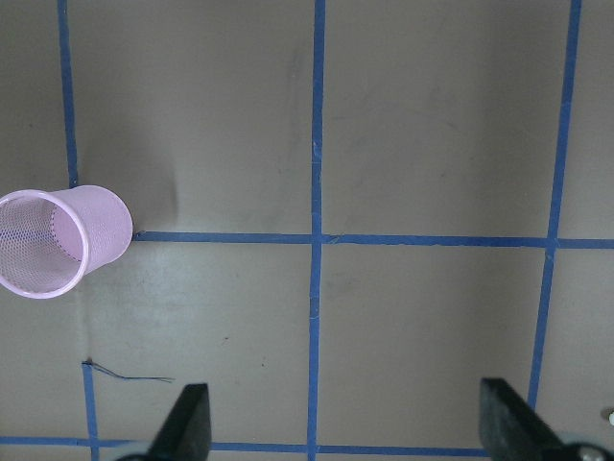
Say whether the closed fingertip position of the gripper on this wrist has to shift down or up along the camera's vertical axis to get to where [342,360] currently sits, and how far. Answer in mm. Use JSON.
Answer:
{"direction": "down", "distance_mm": 82}

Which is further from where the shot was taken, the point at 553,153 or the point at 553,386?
the point at 553,386

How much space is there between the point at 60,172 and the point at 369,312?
347 mm

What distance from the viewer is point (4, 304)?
0.477 metres

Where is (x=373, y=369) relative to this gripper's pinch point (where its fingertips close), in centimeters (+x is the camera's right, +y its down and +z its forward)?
(5.8, 9.2, 32.1)

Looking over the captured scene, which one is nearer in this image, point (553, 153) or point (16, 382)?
point (553, 153)

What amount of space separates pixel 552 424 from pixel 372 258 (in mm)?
276

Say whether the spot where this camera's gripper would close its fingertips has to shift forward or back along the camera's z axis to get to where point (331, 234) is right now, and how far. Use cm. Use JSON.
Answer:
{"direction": "forward", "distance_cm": 29.5}

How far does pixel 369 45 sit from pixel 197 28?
164 millimetres

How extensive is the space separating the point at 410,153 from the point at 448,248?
0.344 feet

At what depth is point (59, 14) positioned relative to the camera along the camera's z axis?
422 millimetres

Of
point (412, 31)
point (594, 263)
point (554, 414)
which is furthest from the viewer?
point (554, 414)

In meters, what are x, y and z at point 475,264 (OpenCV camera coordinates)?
(0.171, 0.035, 0.458)

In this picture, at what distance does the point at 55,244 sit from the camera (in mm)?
451

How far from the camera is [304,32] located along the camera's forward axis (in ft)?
1.380

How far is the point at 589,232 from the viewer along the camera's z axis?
0.450m

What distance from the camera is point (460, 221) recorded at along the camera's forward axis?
1.477 feet

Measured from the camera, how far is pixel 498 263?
1.500 ft

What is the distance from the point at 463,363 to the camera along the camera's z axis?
1.569ft

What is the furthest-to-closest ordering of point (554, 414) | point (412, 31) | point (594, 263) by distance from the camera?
point (554, 414) > point (594, 263) > point (412, 31)

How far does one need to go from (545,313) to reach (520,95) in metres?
0.224

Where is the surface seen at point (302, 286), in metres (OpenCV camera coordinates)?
(-0.007, 0.059, 0.466)

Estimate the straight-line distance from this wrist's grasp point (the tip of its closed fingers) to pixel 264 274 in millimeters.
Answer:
310

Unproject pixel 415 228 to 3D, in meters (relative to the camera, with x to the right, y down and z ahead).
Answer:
(0.108, -0.003, 0.452)

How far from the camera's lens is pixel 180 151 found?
17.44 inches

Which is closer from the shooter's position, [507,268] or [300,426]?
[507,268]

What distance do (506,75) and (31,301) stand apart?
53.5 centimetres
